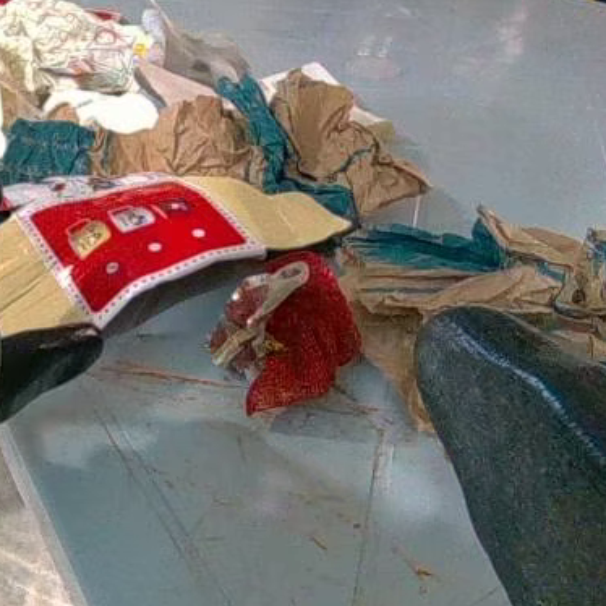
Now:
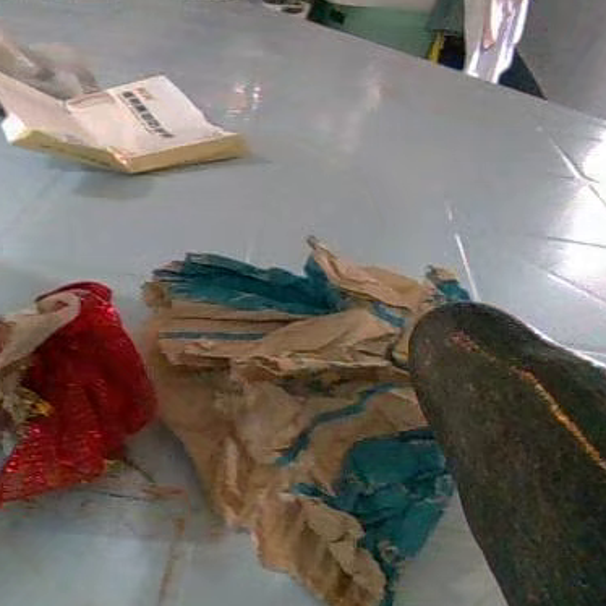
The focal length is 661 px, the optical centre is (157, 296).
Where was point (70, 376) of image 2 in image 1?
[296, 322]
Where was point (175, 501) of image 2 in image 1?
[375, 416]
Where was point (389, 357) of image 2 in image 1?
[552, 305]
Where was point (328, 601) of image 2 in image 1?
hidden
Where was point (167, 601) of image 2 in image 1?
[379, 483]
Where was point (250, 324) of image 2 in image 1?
[429, 280]
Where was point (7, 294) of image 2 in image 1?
hidden
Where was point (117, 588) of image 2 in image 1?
[341, 473]
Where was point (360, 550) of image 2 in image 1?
hidden
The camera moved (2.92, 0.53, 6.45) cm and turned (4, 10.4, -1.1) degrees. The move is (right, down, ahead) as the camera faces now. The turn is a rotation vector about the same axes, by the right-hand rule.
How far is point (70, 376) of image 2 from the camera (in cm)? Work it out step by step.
Same point in image 1: (296, 322)
Lens distortion: small
Corrected for the turn = (296, 322) rotated by (-4, -10.4, 1.1) degrees = (173, 369)
Disparity in x = 173 - 70 = 103 px
Pixels from centre = 173 - 157 = 16 px
Depth = (focal length · move right - pixels from centre · move ahead) / disparity = (661 · 2.92 - 16 · 6.45) / 103 = (1930.12 - 103.2) / 103 = 1826.92 / 103 = 17.7 cm
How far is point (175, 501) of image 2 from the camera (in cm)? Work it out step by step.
Same point in image 1: (375, 416)
Lens distortion: small
Corrected for the turn = (375, 416) rotated by (-4, -10.4, 1.1) degrees = (248, 461)
Disparity in x = 248 - 175 = 73 px
Pixels from centre = 248 - 157 = 91 px
Depth = (focal length · move right - pixels from centre · move ahead) / disparity = (661 · 2.92 - 91 · 6.45) / 73 = (1930.12 - 586.95) / 73 = 1343.17 / 73 = 18.4 cm
